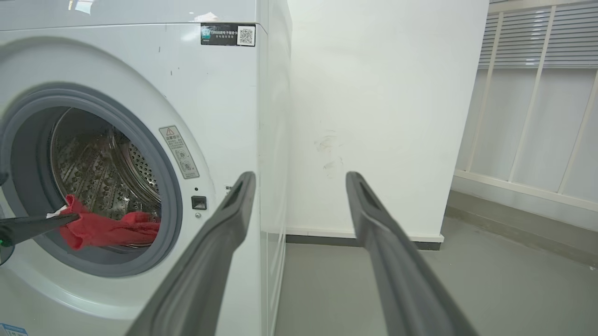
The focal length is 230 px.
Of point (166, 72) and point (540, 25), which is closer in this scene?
point (166, 72)

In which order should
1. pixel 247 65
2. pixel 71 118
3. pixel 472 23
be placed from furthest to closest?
pixel 472 23 → pixel 71 118 → pixel 247 65

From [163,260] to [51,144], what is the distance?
332mm

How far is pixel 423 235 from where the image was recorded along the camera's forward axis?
1021 mm

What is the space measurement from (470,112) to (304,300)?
1.402 metres

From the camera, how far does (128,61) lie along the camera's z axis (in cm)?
28.6

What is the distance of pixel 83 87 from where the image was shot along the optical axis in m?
0.317

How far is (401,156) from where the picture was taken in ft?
3.078

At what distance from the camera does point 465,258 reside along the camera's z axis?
3.229ft

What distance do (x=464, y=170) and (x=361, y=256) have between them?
97.6 centimetres

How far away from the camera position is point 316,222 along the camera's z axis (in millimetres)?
1039

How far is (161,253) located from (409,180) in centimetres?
91.3

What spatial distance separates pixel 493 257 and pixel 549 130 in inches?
30.82

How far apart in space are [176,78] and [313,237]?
0.902 m

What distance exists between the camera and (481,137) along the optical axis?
1.351 meters

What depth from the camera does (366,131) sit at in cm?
92.2

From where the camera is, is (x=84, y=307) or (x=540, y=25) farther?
(x=540, y=25)

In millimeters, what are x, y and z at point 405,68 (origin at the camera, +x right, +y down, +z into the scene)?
(407, -369, 852)

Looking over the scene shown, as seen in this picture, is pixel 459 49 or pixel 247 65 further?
pixel 459 49

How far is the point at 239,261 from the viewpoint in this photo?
36.4 centimetres

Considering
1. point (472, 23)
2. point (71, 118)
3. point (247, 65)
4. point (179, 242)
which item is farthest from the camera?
point (472, 23)

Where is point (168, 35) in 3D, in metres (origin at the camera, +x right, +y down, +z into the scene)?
(-0.159, -0.162, 0.277)

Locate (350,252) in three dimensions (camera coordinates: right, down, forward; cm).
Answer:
(23.4, 37.8, 100.5)
